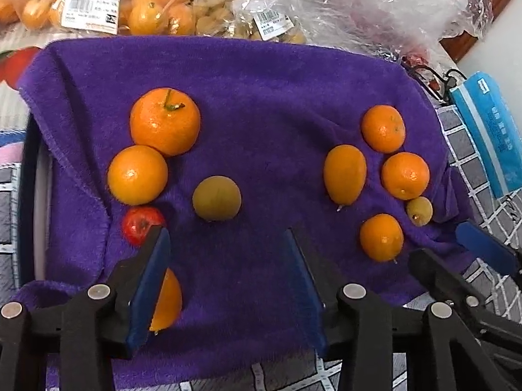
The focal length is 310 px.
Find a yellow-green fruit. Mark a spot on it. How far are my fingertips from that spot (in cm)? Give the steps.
Where the fingertips would meet: at (225, 235), depth ≈ 13.1 cm
Yellow-green fruit: at (217, 199), depth ≈ 17.0 cm
Ahead = object depth − fingertip depth = 17.0 − 13.1 = 3.9 cm
Right of the fingertips ≈ -0.5 cm
Down from the fingertips ≈ -1.1 cm
Straight-line distance = √(ahead² + right² + down²) = √(3.9² + (-0.5)² + (-1.1)²) = 4.1 cm
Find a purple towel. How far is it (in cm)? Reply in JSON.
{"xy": [271, 89], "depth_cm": 24.2}
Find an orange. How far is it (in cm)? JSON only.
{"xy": [168, 300], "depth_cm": 13.3}
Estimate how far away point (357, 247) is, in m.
0.196
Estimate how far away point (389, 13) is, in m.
0.237
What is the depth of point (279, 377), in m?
0.146
